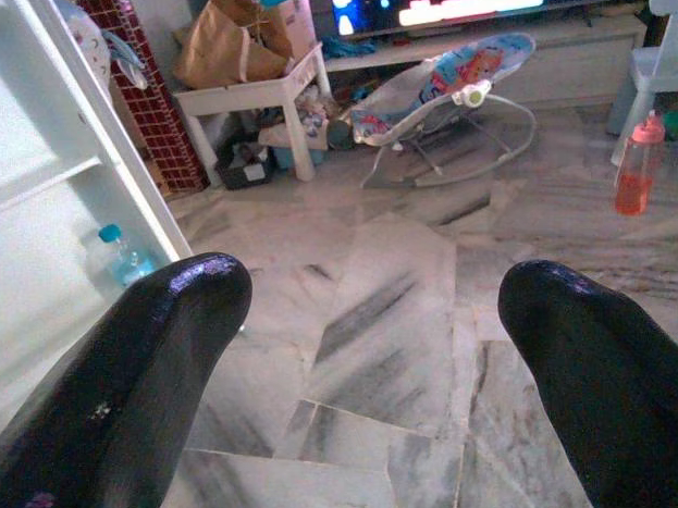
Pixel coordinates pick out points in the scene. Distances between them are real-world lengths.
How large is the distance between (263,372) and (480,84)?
1.049 meters

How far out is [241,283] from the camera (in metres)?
0.099

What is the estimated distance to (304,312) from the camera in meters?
1.177

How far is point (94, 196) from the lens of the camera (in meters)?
0.666

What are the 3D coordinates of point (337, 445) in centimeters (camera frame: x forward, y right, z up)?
(88.1, -0.2, -37.8)

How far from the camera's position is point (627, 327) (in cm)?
6.8

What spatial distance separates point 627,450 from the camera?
0.066 metres

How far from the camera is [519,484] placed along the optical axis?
0.765m

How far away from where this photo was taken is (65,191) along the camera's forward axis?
0.642 metres

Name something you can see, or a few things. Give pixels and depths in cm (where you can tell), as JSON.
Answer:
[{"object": "water bottle", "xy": [123, 258]}, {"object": "red bottle", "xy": [637, 164], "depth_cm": 113.3}]

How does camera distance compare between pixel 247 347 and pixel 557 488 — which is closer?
pixel 557 488

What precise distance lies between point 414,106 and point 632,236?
839mm

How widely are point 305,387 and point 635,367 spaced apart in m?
0.978

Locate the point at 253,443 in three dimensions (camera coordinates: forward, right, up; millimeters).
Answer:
(917, -177, -389)

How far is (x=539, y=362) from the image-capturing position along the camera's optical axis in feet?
0.294

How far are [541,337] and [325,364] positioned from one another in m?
0.977

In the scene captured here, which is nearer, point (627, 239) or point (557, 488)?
point (557, 488)

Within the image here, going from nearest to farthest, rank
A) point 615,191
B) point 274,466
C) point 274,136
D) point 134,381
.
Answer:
point 134,381 < point 274,466 < point 615,191 < point 274,136
